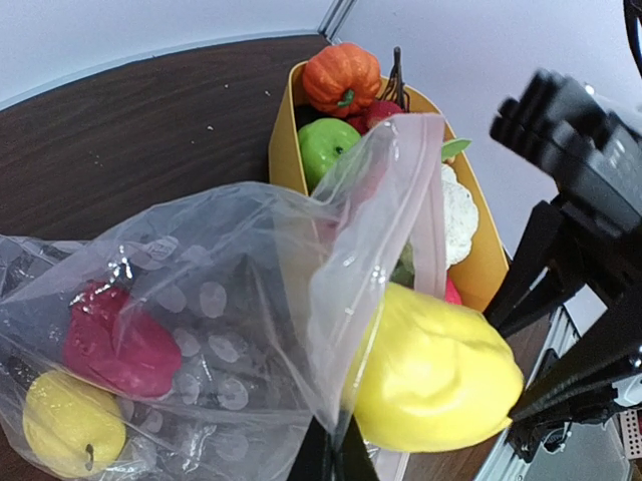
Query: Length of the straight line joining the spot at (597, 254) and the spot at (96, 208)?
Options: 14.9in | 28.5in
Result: 14.9in
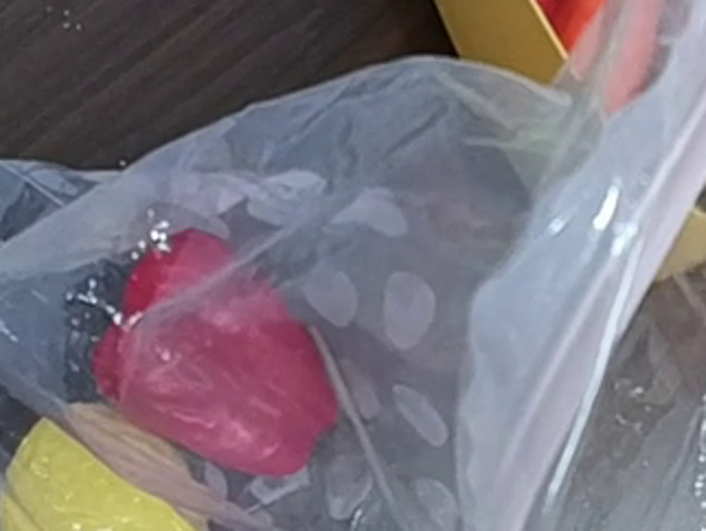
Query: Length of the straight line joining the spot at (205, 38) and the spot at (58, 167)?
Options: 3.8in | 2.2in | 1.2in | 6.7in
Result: 3.8in
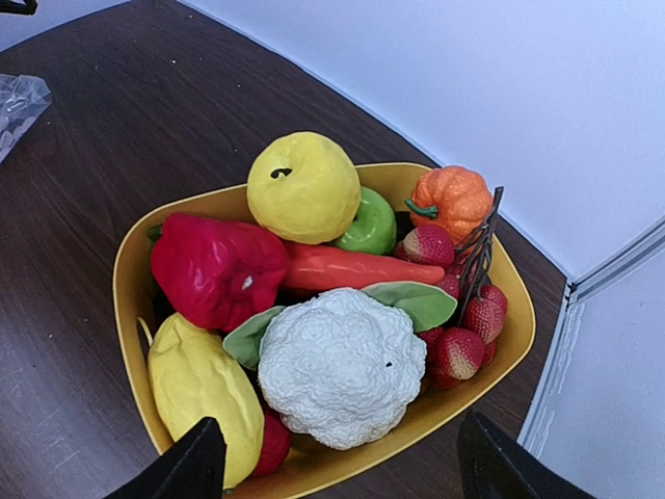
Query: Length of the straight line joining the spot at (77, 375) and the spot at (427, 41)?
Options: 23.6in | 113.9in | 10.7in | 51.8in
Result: 23.6in
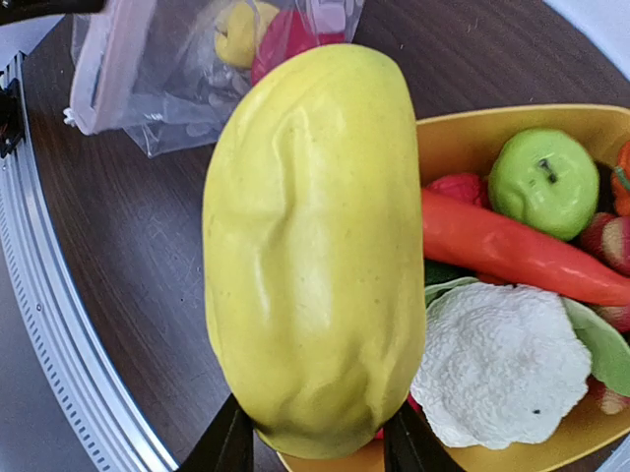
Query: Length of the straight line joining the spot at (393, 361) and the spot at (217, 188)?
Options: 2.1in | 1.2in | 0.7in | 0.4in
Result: 2.1in
